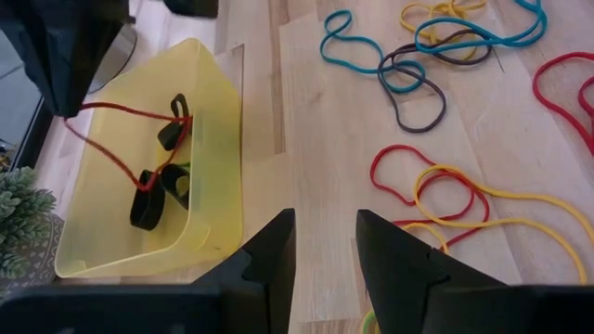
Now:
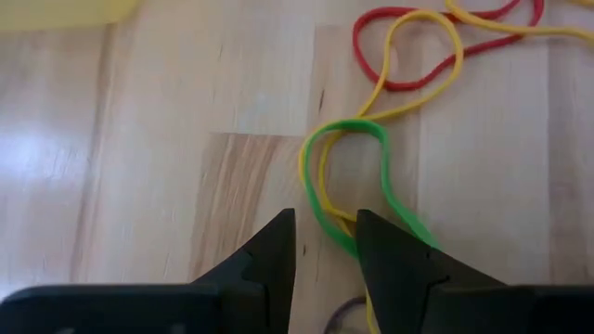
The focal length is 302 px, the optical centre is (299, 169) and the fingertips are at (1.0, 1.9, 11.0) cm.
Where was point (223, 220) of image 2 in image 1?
out of view
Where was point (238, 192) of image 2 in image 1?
out of view
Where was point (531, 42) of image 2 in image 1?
[489, 229]
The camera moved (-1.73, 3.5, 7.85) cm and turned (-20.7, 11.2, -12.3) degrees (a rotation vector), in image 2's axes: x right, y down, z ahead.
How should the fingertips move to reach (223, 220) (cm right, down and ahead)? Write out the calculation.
Match in image 1: out of view, so can't triangulate
Depth ≈ 12.3 cm
Right of the camera = (x − centre x) × depth / focal length = (223 − 299) × 12.3 / 302 = -3.1 cm
Down from the camera = (y − centre y) × depth / focal length = (220 − 169) × 12.3 / 302 = 2.1 cm
Offset = (right, down, depth) − fingertips = (-3.1, 2.1, 12.3) − (1.0, 1.9, 11.0) = (-4.1, 0.2, 1.3) cm
If I closed now, would that point be between the fingertips? maybe
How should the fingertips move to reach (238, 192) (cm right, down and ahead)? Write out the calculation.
Match in image 1: out of view, so can't triangulate
Depth ≈ 12.3 cm
Right of the camera = (x − centre x) × depth / focal length = (238 − 299) × 12.3 / 302 = -2.5 cm
Down from the camera = (y − centre y) × depth / focal length = (192 − 169) × 12.3 / 302 = 0.9 cm
Offset = (right, down, depth) − fingertips = (-2.5, 0.9, 12.3) − (1.0, 1.9, 11.0) = (-3.5, -1.0, 1.3) cm
If I closed now, would that point be between the fingertips? no
